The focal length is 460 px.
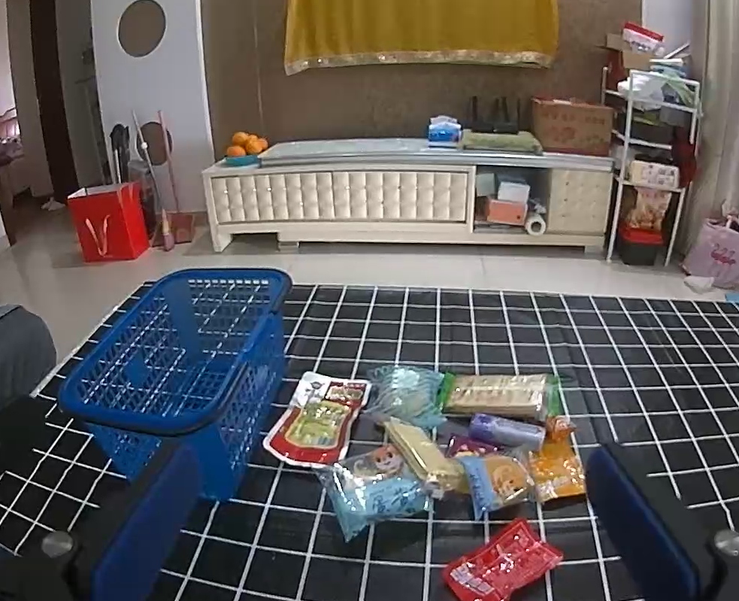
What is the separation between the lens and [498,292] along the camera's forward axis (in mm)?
713

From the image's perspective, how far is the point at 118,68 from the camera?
192.6 centimetres

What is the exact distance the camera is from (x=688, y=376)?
1.644ft

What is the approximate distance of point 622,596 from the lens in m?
0.278

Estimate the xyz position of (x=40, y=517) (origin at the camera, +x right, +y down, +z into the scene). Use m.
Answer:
(-0.355, 0.226, 0.359)

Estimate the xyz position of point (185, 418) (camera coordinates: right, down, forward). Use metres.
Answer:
(-0.144, 0.091, 0.331)

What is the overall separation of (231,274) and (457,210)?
140.2cm

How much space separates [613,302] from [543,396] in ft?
1.035

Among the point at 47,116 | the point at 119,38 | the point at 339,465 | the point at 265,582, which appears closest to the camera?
the point at 265,582

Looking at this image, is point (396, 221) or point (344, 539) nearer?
point (344, 539)

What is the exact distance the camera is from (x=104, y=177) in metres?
3.072

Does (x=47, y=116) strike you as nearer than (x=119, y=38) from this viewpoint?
No

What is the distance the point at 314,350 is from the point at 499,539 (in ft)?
1.141

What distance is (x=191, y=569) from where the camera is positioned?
330 mm

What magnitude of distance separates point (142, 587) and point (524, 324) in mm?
622

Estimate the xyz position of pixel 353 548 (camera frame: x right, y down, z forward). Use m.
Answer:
(-0.016, 0.211, 0.353)

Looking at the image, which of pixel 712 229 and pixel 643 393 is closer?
pixel 643 393

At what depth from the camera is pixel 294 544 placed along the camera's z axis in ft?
1.173

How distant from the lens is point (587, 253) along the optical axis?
1.812 meters

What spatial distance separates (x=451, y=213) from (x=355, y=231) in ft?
1.307

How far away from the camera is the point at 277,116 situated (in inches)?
79.85

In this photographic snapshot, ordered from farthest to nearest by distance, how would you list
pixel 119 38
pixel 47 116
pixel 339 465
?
1. pixel 47 116
2. pixel 119 38
3. pixel 339 465

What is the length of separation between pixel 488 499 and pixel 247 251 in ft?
5.831
